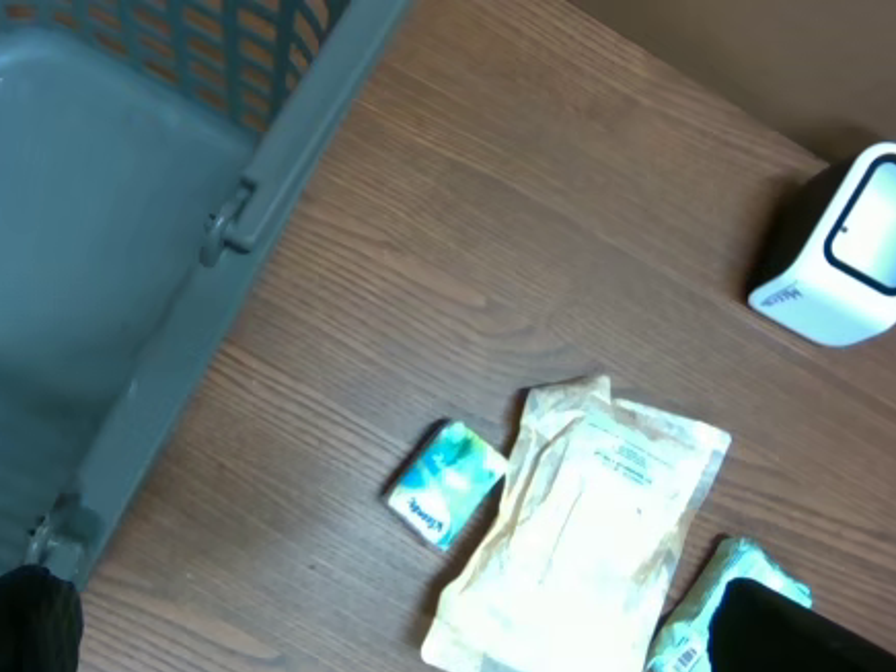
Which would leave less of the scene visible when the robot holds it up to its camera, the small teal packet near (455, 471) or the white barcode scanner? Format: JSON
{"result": "the white barcode scanner"}
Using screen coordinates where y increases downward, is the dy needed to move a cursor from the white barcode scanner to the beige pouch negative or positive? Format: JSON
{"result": "positive"}
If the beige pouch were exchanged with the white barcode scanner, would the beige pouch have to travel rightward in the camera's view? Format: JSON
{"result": "yes"}
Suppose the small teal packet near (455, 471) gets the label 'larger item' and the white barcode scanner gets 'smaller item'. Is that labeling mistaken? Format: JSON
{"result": "yes"}
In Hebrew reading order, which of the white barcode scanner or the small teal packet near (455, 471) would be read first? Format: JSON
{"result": "the white barcode scanner"}
